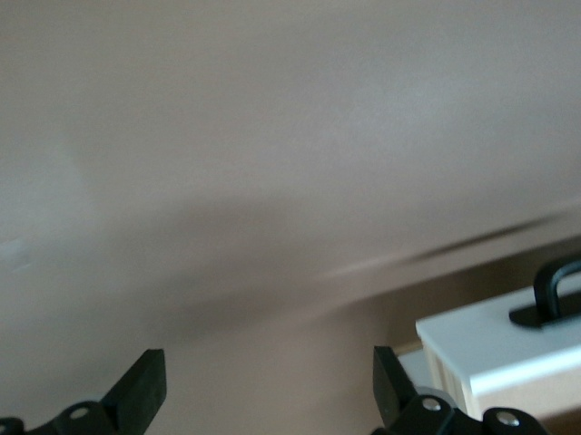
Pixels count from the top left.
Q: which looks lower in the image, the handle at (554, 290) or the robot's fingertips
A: the robot's fingertips
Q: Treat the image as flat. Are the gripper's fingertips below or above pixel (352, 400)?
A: above
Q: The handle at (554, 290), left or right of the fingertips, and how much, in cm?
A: 17.7 centimetres to the right
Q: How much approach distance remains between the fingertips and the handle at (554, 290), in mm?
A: 60 millimetres
